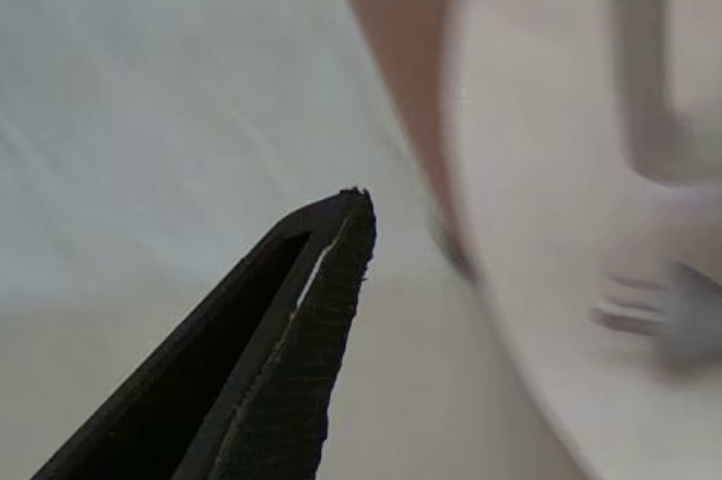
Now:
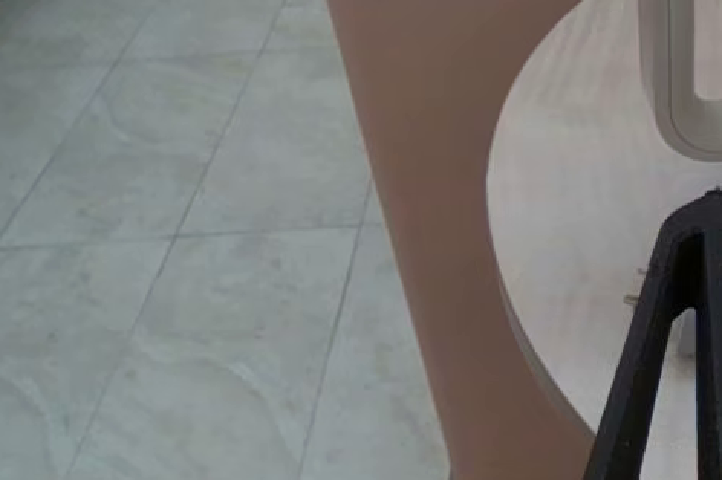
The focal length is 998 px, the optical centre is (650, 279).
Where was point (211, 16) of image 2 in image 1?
out of view
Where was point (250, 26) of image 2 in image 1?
out of view
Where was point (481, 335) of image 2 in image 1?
hidden
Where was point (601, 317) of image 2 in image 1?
[575, 306]
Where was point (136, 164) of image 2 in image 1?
out of view
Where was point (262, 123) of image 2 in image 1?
out of view
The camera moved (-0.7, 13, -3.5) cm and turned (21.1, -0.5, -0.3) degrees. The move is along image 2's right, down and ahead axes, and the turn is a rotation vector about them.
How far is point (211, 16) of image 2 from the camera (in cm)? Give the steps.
In image 1: out of view, so can't triangulate
Depth by eye ≈ 223.5 cm
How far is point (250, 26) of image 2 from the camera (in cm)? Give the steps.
In image 1: out of view, so can't triangulate
Depth by eye ≈ 219.1 cm
